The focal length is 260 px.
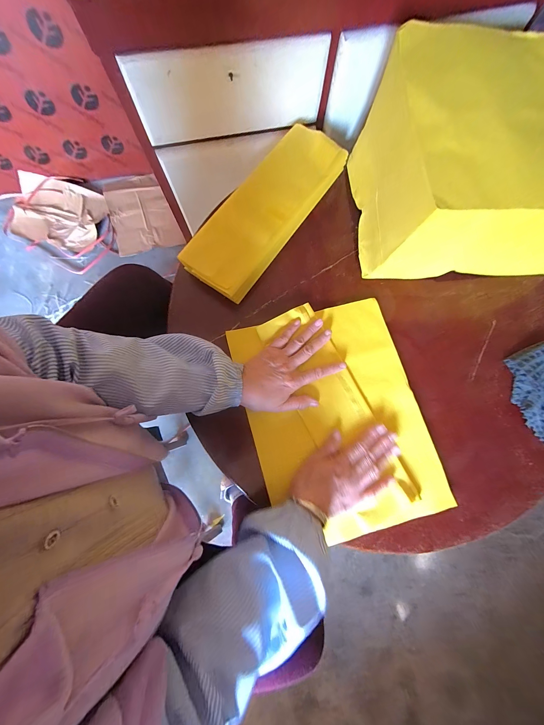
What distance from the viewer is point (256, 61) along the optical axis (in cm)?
41.5

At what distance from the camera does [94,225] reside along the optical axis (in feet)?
3.302

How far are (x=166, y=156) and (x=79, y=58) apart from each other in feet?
1.762

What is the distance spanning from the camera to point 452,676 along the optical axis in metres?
0.785

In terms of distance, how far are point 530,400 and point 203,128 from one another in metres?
0.764

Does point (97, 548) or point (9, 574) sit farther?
point (97, 548)

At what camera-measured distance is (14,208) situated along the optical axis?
39.62 inches

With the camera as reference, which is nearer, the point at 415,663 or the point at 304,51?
the point at 304,51

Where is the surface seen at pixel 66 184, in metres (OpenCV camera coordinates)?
(-0.809, -0.703, 1.007)

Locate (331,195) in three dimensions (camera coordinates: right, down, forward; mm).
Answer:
(121, -338, 517)

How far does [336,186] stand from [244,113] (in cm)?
22.0

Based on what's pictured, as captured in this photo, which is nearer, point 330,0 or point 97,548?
point 97,548

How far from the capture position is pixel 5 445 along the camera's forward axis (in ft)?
0.470

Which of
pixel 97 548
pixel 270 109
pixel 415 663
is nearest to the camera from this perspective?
pixel 97 548

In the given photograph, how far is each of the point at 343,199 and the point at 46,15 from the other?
33.98 inches

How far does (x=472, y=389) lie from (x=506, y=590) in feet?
2.979

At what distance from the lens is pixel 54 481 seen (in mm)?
192

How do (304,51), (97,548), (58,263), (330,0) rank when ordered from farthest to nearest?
1. (58,263)
2. (304,51)
3. (330,0)
4. (97,548)

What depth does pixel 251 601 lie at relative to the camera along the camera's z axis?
10.90 inches

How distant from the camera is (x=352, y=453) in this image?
0.383 metres

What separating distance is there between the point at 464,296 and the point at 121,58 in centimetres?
67.0

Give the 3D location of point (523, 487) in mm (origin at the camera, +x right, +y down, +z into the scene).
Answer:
(399, 198, 406)

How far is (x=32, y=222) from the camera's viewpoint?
1.010m
